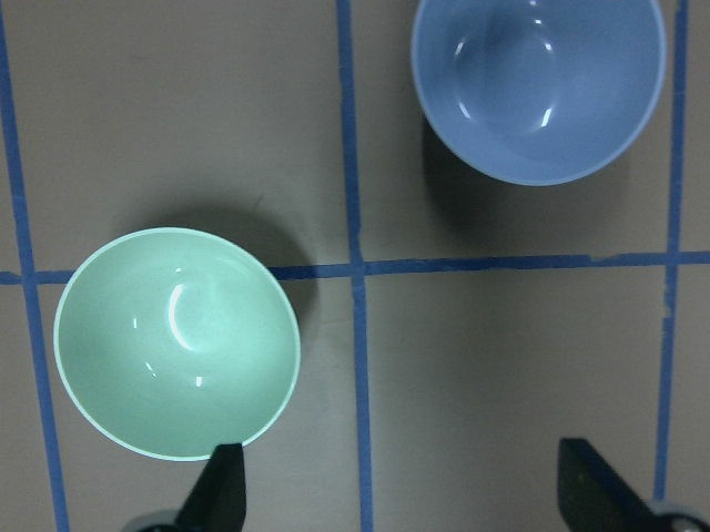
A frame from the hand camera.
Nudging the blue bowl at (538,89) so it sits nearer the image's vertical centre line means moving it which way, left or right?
Left.
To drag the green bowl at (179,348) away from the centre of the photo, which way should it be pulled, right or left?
Left.
